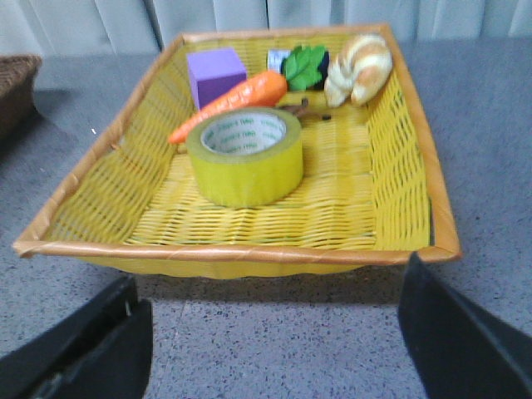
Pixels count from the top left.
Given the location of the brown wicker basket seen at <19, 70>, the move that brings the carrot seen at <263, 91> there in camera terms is 31.1 centimeters to the left, 4.7 centimeters up and 8.9 centimeters forward.
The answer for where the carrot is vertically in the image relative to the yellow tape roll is up.
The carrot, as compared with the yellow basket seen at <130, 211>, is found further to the right in the image.
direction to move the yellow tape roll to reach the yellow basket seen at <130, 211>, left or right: left
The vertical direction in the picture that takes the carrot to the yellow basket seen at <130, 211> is down.
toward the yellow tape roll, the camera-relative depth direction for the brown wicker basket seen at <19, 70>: closer
